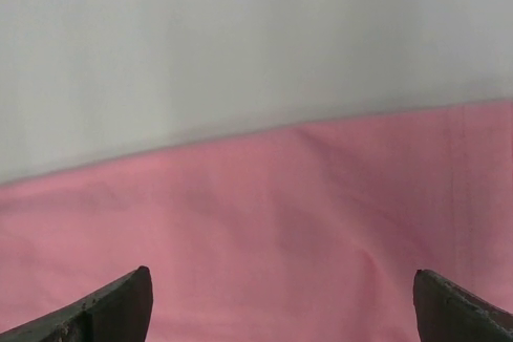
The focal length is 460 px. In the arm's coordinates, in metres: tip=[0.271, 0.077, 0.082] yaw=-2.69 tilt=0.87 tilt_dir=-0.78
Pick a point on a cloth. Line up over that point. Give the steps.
Cloth: at (290, 247)
Where the gripper would land: (337, 252)
Error right in the picture ~ -0.024 m
Error up in the picture ~ 0.001 m
Picture right, in the arm's axes = (cos(yaw), sin(yaw)) = (cos(-2.69), sin(-2.69)) = (-0.900, -0.436)
Picture up, in the arm's axes = (-sin(yaw), cos(yaw)) = (0.436, -0.900)
Move = error right * picture right + error up * picture up = -0.024 * (-0.900, -0.436) + 0.001 * (0.436, -0.900) = (0.022, 0.010) m
New position = tip + move = (0.271, 0.077) + (0.022, 0.010) = (0.293, 0.087) m
Distance to move = sqrt(0.022**2 + 0.010**2) = 0.024 m
Lined up before the move (within 0.02 m)? 0.024 >= 0.02, so no
